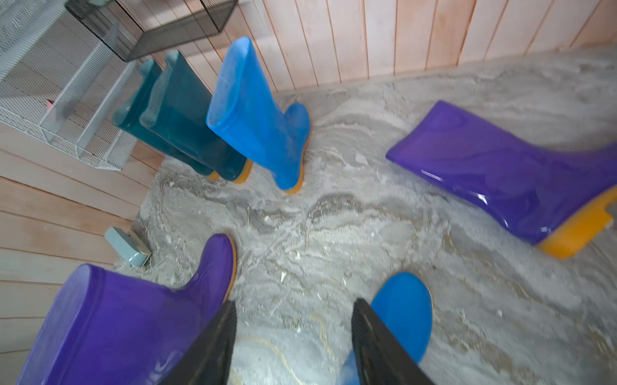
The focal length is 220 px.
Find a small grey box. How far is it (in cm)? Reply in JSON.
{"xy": [129, 245], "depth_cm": 57.4}
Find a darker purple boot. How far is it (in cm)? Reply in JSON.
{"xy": [501, 176], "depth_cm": 33.9}
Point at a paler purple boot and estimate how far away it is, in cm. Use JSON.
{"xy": [117, 316], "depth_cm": 27.0}
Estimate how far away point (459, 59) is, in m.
0.493
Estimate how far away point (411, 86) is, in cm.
51.6
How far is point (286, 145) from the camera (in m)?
0.429
